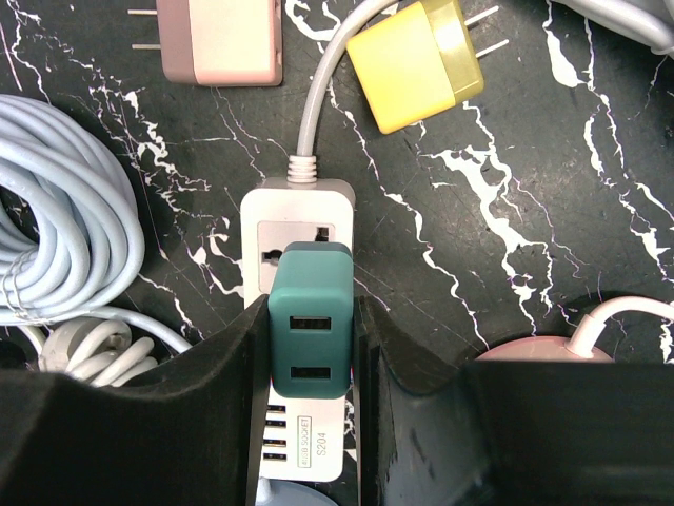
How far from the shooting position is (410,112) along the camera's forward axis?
16.6 centimetres

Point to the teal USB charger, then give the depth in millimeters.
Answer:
[309,335], 129 millimeters

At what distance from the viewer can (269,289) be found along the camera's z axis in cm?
18.7

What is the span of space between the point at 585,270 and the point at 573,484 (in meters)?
0.21

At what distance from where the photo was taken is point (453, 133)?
0.630 ft

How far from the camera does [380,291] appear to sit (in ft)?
0.72

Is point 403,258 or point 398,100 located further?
point 403,258

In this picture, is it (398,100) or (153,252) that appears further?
(153,252)

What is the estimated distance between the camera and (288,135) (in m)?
0.20

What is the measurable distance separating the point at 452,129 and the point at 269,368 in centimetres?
13.4

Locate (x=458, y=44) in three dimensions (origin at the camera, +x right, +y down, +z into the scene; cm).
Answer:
(4.6, -8.1, 15.6)

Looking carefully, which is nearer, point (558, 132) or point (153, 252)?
point (558, 132)

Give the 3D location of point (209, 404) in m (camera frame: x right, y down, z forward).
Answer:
(-0.022, 0.025, 0.069)

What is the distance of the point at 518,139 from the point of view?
0.19 metres

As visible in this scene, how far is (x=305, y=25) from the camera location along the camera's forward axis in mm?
181

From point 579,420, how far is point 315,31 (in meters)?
0.19

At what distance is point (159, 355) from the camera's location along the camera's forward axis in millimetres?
236

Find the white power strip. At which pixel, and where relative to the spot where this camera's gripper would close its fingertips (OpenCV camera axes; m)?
[300, 216], offset (-0.008, -0.034, 0.027)

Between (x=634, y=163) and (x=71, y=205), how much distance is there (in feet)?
0.83
